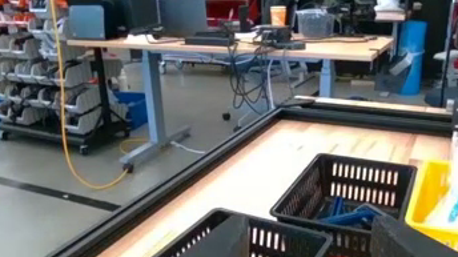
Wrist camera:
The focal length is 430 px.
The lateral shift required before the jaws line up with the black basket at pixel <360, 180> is 87 millimeters to the right.
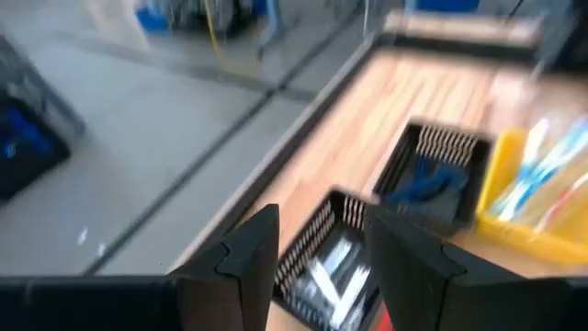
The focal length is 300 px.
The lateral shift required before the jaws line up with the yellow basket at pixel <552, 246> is 256 millimeters to the right.
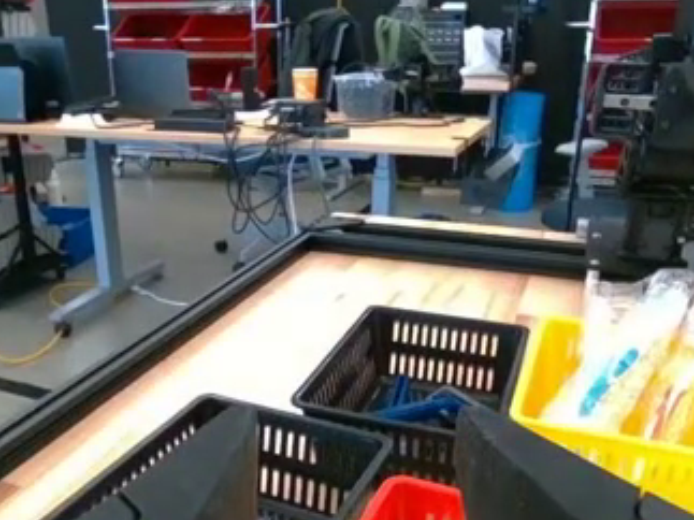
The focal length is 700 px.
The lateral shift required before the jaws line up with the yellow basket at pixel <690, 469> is 173 millimeters to the right.
